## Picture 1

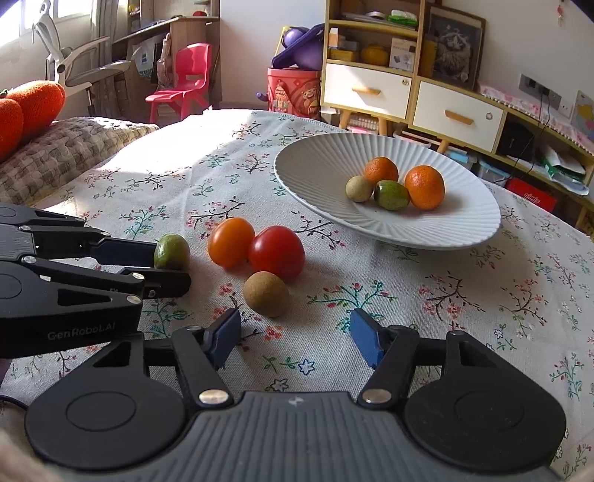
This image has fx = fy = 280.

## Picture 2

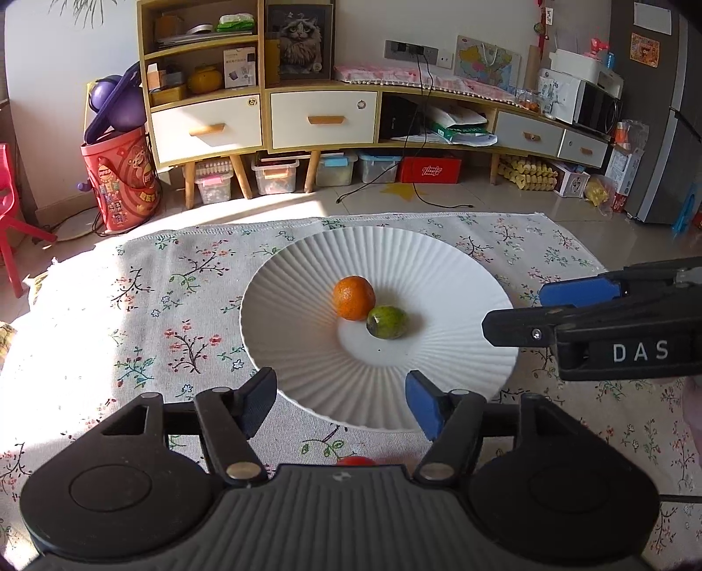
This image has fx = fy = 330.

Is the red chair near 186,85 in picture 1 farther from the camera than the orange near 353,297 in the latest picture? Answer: yes
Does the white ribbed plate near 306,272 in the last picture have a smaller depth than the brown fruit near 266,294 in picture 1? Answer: no
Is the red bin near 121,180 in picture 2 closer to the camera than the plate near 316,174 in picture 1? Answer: no
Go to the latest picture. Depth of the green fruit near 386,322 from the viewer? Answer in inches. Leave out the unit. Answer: 9.8
